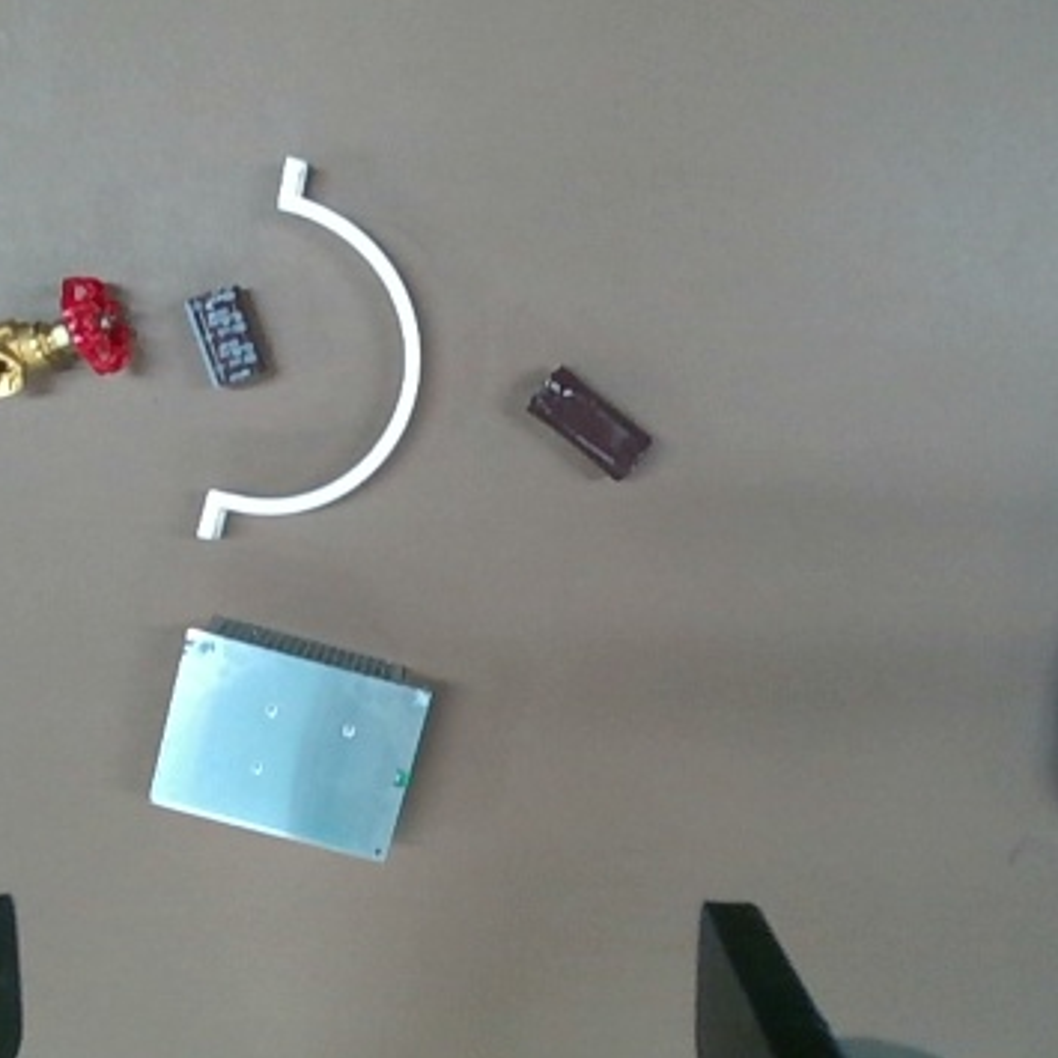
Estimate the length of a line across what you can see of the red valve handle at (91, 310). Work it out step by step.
Physical size ≈ 4.9 cm
Edge pixels: (77, 277), (117, 370)
Apparent size = sqrt((117 - 77)^2 + (370 - 277)^2) = 101 px
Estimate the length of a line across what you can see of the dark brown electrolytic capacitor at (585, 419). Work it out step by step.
Physical size ≈ 6.2 cm
Edge pixels: (544, 386), (637, 461)
Apparent size = sqrt((637 - 544)^2 + (461 - 386)^2) = 119 px
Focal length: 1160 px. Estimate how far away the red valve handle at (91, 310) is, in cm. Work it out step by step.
Depth = focal length * physical size / apparent size = 1160 * 4.9 / 101 = 56.3 cm
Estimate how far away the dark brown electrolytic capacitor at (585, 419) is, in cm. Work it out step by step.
Depth = focal length * physical size / apparent size = 1160 * 6.2 / 119 = 60.4 cm
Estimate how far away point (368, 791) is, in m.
0.61
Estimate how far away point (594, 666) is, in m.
0.64
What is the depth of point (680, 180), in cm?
59.2
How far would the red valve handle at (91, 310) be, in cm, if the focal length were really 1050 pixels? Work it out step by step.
Depth = focal length * physical size / apparent size = 1050 * 4.9 / 101 = 50.9 cm
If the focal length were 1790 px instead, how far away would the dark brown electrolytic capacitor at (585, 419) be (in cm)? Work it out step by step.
Depth = focal length * physical size / apparent size = 1790 * 6.2 / 119 = 93.3 cm
